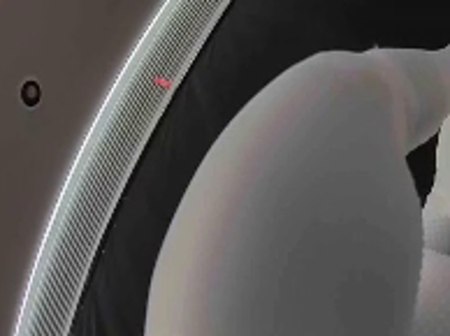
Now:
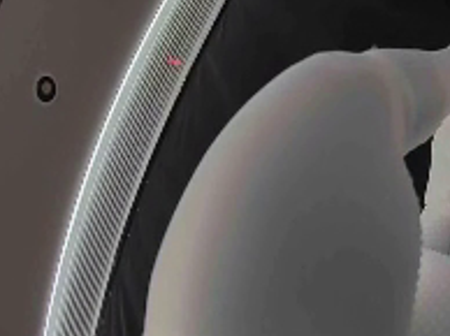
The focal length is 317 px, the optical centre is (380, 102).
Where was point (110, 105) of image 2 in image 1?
[93, 117]
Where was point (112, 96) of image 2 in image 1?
[96, 108]
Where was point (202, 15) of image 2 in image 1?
[192, 38]
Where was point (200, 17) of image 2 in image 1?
[189, 40]
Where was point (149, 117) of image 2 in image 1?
[132, 134]
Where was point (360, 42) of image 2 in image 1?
hidden
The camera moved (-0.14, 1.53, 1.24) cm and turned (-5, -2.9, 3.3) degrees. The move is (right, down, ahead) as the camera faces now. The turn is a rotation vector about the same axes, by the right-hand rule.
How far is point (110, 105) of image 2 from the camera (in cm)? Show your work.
Match in image 1: (93, 117)
Lens distortion: too large to triangulate
Depth by eye ≈ 92.5 cm
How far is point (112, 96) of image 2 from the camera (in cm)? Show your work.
Match in image 1: (96, 108)
Lens distortion: too large to triangulate
Depth by eye ≈ 92.9 cm
